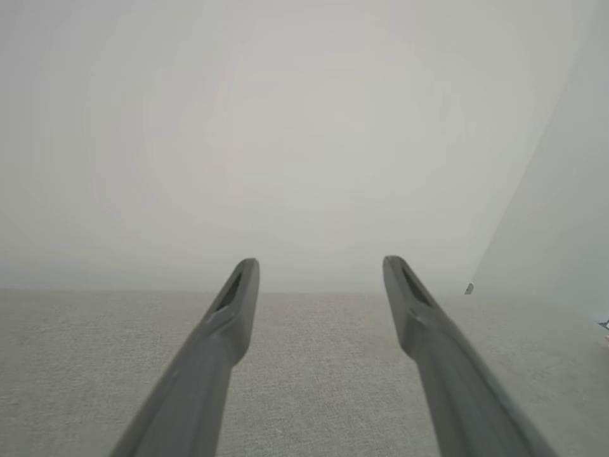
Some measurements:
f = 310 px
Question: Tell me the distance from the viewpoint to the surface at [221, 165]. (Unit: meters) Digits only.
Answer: 0.452

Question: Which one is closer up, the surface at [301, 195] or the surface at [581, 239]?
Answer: surface at [301, 195]

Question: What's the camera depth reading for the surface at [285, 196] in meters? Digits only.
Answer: 0.502

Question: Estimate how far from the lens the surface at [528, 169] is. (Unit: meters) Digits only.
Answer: 0.646

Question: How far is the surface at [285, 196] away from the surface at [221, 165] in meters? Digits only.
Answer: 0.109

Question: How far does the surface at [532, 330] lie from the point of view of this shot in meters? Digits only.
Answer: 0.429

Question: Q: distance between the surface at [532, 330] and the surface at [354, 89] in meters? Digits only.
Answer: 0.440

